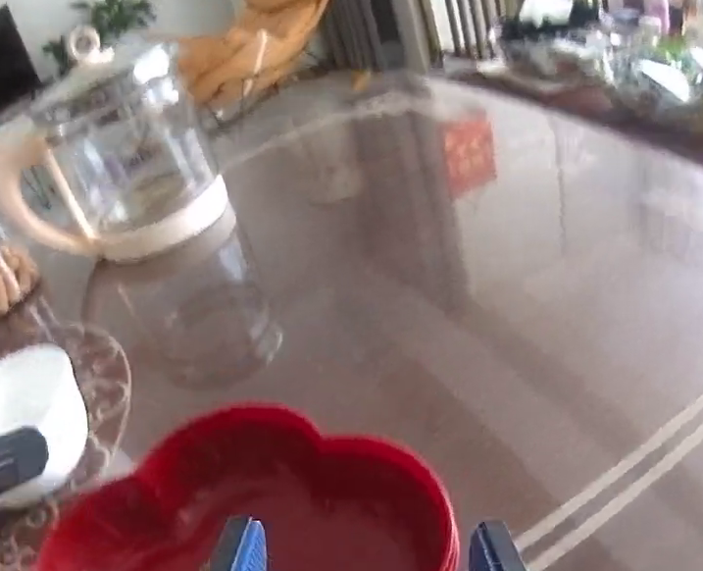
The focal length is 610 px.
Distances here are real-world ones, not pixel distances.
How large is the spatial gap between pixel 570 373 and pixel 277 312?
20.6cm

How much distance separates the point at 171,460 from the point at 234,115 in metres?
2.032

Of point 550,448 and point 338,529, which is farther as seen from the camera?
point 550,448

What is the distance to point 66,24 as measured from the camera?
98.42 inches

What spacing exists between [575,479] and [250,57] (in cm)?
183.8

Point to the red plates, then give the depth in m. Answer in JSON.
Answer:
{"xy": [348, 514], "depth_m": 0.246}

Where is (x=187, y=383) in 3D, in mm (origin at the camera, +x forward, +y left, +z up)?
(387, 108, -63)

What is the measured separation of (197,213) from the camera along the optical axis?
0.565 m

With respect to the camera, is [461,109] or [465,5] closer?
[461,109]

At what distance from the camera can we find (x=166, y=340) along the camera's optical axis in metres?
0.434

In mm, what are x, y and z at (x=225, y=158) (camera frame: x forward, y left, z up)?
(717, 151, 157)

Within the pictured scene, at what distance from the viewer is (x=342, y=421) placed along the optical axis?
12.73 inches

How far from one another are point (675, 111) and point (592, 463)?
0.534m

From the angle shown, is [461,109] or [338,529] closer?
[338,529]

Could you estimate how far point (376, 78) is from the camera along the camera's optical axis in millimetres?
2513

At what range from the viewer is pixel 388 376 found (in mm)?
343

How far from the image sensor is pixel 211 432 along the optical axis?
26.9 cm

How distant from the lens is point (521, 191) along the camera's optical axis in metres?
0.480
